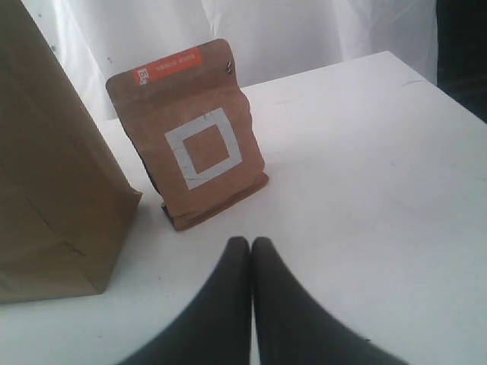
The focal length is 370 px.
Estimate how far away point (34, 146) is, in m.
0.320
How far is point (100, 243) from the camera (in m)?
0.384
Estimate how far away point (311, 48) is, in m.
0.827
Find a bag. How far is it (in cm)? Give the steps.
Pixel: (181, 106)
Edges: (164, 58), (224, 209)
Size in the image = sqrt((224 - 164)**2 + (209 - 58)**2) = 162 px
Physical size ~ 18.0 cm
Depth = focal length * physical size / size in the image = 370 * 18.0 / 162 = 41.1 cm
